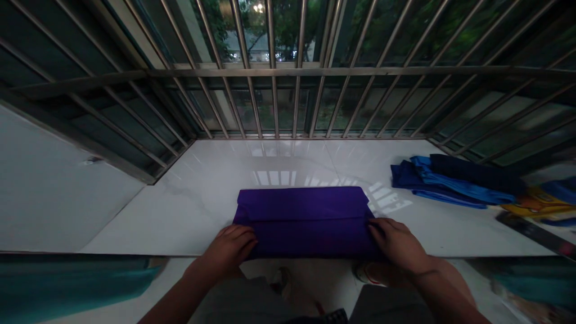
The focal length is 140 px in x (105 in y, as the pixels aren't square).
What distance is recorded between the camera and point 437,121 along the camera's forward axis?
80.5 centimetres

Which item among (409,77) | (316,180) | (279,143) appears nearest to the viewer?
(409,77)

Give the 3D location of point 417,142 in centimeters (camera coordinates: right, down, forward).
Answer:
(81.9, -12.5, 85.3)

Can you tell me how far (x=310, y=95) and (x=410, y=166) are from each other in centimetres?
63.8

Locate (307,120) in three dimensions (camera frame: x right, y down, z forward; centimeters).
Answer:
(13.8, -29.6, 83.1)

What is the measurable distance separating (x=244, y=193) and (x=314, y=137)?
575 mm

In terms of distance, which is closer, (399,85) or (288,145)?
(399,85)

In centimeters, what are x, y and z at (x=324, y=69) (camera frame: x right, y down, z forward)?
(15.5, -44.1, 53.0)

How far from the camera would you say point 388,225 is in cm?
38.1

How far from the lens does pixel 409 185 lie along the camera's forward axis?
1.785 feet

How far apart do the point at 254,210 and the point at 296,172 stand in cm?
83.8

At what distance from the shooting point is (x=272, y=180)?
142.3 centimetres

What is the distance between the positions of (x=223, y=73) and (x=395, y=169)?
0.902 m

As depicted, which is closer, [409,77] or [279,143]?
[409,77]

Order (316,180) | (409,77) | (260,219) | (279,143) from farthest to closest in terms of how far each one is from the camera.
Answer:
1. (316,180)
2. (279,143)
3. (409,77)
4. (260,219)

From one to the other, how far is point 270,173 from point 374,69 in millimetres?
1087

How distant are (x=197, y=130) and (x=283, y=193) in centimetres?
76.4

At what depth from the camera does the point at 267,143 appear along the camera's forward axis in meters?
0.902

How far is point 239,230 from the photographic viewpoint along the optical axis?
385mm

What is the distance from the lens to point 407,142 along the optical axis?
85.7 cm

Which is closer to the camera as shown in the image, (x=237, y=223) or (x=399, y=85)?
(x=237, y=223)

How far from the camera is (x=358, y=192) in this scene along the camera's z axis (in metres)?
0.519

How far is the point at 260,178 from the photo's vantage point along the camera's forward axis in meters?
1.394
